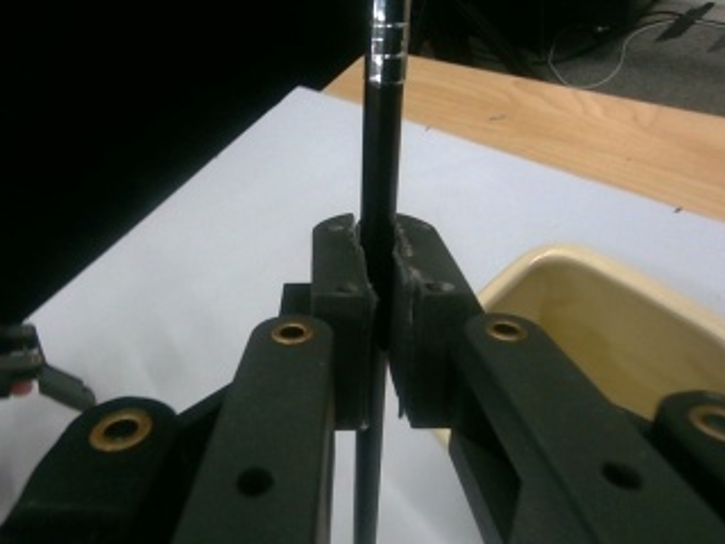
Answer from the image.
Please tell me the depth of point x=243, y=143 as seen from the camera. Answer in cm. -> Approximately 50.7 cm.
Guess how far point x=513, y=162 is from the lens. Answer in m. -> Approximately 0.363 m.
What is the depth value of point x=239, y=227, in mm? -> Approximately 429 mm.
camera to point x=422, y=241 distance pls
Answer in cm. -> Approximately 10.0 cm.
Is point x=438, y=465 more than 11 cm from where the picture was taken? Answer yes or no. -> Yes.
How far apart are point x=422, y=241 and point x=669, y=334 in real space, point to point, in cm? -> Approximately 11.0 cm.
